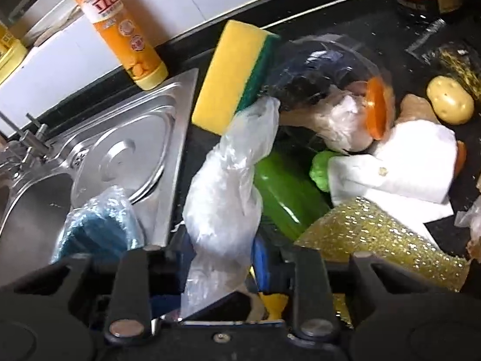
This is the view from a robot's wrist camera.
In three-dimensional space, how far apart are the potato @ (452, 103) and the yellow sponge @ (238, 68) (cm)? It comes to 17.7 centimetres.
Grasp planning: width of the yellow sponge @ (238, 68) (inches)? It measures about 1.4 inches.
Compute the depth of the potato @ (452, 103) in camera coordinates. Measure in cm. 21.1 centimetres, roughly.
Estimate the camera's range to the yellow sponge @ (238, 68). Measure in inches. Close to 7.5 inches.
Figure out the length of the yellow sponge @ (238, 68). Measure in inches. I make the yellow sponge @ (238, 68) about 2.8 inches.
